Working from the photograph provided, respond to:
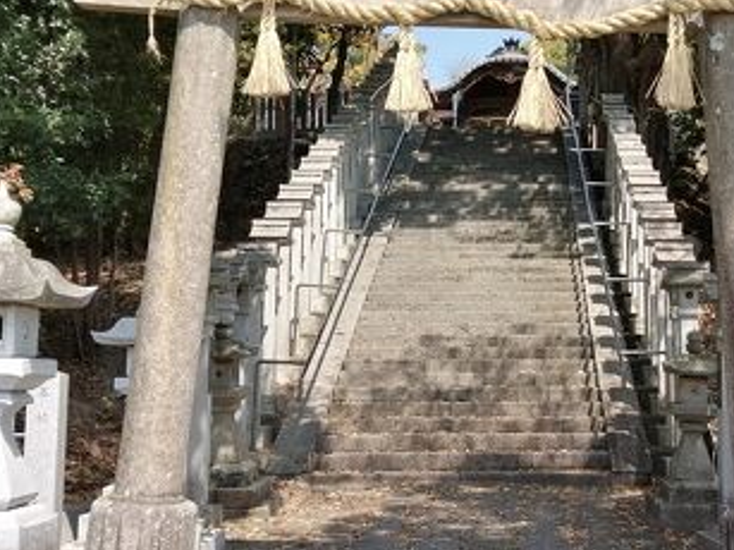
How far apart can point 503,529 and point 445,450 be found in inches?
81.3

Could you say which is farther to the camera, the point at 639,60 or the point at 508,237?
the point at 639,60

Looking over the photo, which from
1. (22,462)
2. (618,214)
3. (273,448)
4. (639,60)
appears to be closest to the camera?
(22,462)

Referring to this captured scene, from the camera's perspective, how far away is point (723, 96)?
16.0 ft

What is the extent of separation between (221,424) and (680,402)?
355 centimetres

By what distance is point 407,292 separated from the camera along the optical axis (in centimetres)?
1199

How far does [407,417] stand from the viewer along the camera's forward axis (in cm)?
946

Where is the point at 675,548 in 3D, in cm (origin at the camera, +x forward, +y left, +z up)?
(642, -205, -183)

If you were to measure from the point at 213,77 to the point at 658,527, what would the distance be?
172 inches

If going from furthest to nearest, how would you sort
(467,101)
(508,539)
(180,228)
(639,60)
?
(467,101) > (639,60) > (508,539) > (180,228)

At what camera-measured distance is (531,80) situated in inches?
211

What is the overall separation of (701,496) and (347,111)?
356 inches

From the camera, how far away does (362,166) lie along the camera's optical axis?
14670 mm

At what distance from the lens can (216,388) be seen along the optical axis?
7.78m

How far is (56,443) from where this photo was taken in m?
5.07

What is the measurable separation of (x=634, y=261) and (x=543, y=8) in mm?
6187

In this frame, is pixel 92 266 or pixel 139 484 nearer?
pixel 139 484

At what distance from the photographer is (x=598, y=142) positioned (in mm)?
16803

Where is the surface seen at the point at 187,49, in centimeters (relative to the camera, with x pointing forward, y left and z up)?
(519, 88, 113)

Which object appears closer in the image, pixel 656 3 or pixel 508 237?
pixel 656 3

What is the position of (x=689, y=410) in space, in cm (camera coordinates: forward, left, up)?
(741, -248, -105)

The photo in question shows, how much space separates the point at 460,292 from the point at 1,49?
5.79 meters

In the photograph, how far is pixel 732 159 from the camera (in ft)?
15.8
